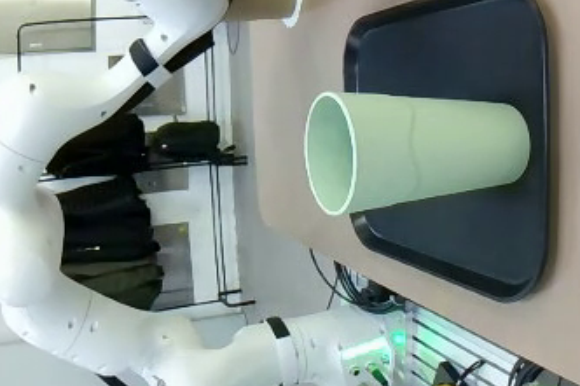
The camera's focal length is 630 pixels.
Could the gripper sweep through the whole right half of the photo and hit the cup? yes
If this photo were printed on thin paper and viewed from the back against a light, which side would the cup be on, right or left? left
